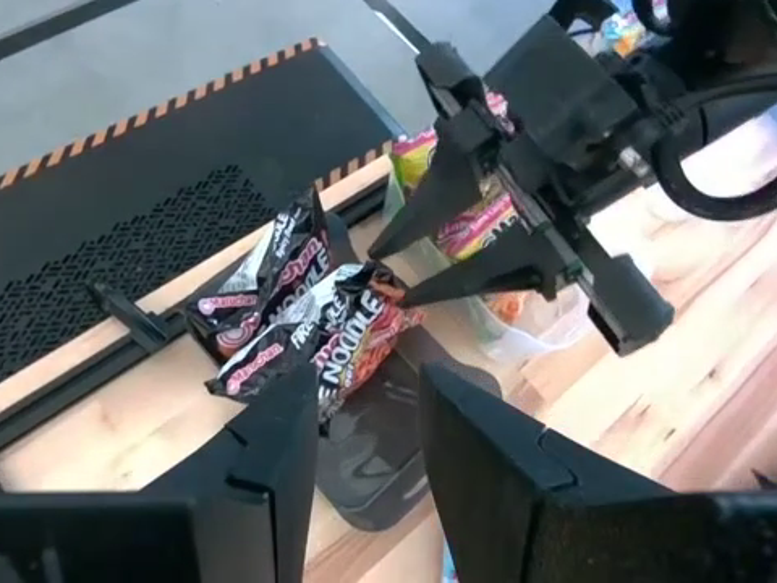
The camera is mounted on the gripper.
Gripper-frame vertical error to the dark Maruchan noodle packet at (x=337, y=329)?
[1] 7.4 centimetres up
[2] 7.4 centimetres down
2
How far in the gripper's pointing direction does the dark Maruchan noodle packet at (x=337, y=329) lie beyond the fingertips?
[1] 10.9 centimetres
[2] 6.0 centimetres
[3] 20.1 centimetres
3
